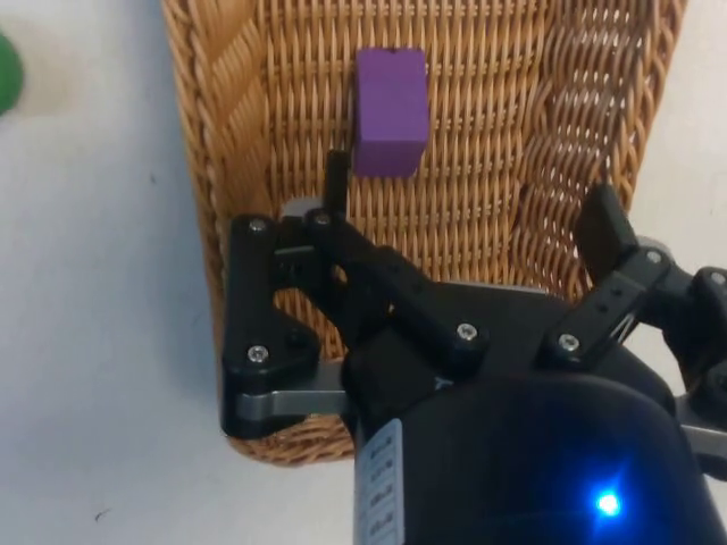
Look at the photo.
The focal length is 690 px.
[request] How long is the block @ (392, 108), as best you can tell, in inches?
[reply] 2.2 in
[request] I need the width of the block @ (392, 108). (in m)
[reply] 0.031 m
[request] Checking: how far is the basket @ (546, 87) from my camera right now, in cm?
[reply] 32.5 cm
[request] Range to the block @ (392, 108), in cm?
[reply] 29.3 cm
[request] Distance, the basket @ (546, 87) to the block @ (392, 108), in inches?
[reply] 3.2 in
